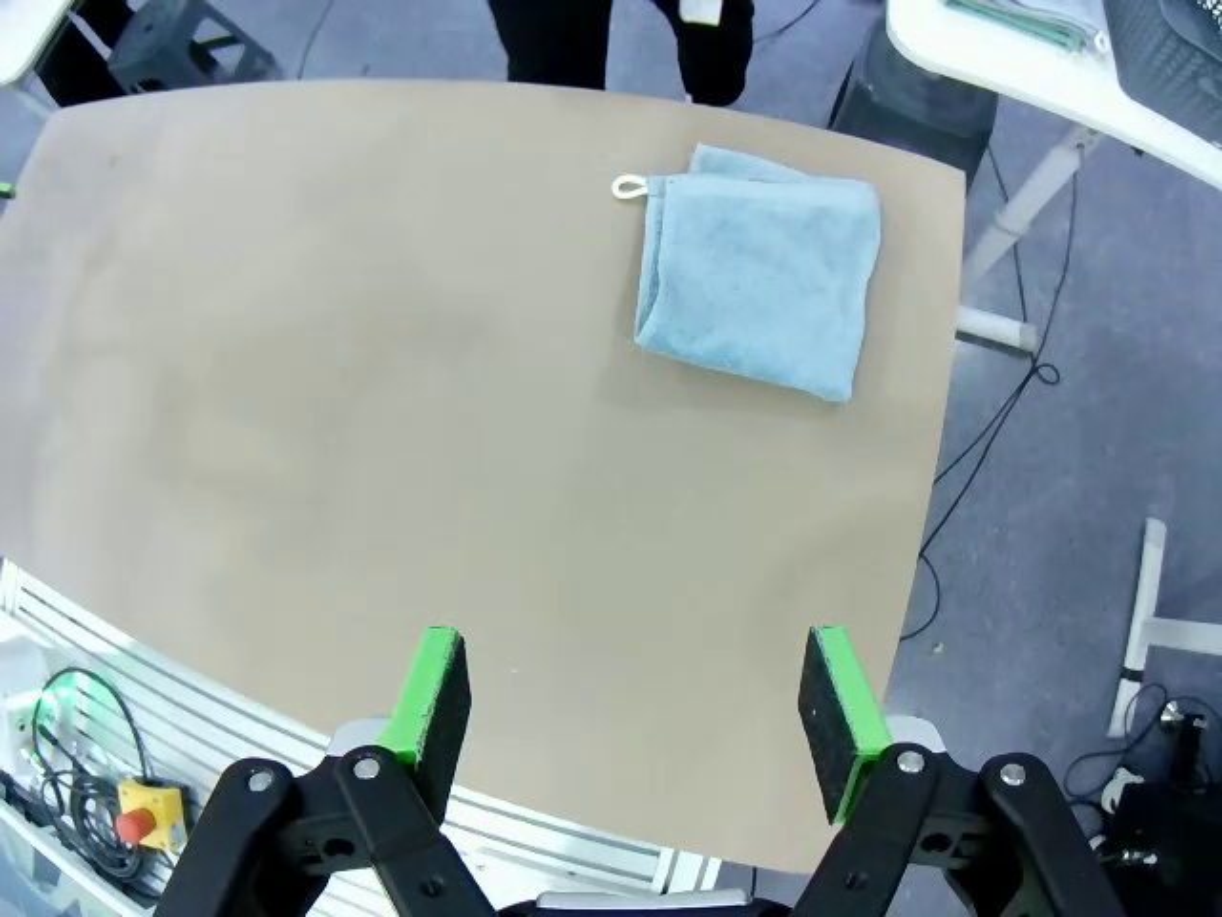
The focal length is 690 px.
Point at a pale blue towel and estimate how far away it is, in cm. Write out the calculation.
Pixel: (760, 249)
Opposite edges: (644, 248), (865, 292)
Apparent size = √((865 - 644)² + (292 - 248)²) = 225 px
Real size ≈ 17.3 cm
Depth = focal length · real size / apparent size = 690 · 17.3 / 225 = 53.1 cm
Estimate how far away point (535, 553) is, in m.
0.512
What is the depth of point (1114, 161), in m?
1.372
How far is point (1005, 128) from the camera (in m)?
1.396
